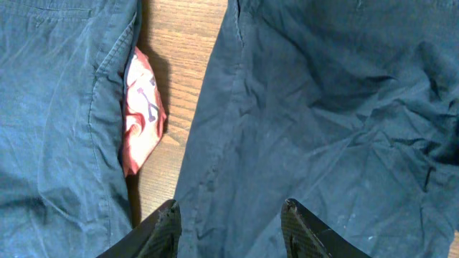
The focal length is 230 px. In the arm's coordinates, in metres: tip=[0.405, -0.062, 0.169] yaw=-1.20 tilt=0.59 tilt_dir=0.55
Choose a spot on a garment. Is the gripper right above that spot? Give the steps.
Garment: at (325, 126)
Spot straight below the gripper: (248, 176)
Offset right in the picture ≈ 0.088 m
Offset up in the picture ≈ 0.058 m
Picture right, in the arm's axes = (cos(yaw), sin(yaw)) = (cos(-1.20), sin(-1.20)) = (0.362, -0.932)
Picture up, in the arm's axes = (-sin(yaw), cos(yaw)) = (0.932, 0.362)
Move = offset right × picture right + offset up × picture up = 0.088 × (0.362, -0.932) + 0.058 × (0.932, 0.362) = (0.086, -0.061) m
Goal = tip + move = (0.405, -0.062) + (0.086, -0.061) = (0.491, -0.123) m
Distance to move = √(0.086² + (-0.061)²) = 0.105 m
Lined up (within 0.02 m)? 0.105 ≥ 0.02, so no
